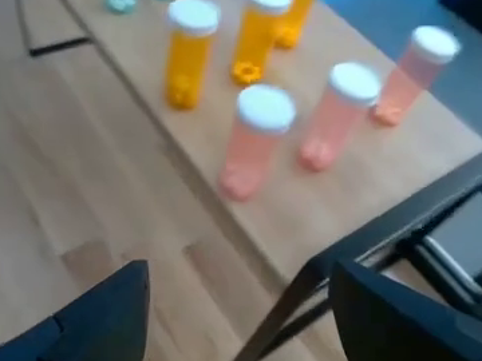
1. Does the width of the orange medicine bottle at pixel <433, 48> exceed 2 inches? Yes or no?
no
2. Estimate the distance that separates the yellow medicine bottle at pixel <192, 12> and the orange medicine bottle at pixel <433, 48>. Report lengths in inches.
5
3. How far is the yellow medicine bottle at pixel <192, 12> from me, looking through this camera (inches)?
9
